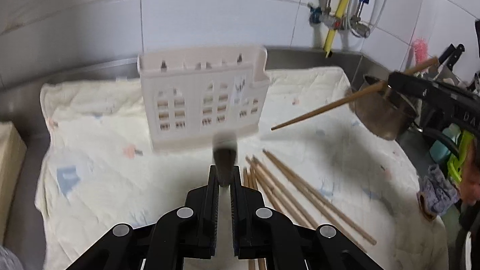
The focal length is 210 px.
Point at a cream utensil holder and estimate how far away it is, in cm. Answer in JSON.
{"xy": [204, 99], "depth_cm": 27.7}
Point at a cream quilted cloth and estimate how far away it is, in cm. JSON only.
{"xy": [95, 171], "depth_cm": 26.2}
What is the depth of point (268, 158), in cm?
32.9
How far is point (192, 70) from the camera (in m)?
0.240
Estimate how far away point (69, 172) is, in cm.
24.1
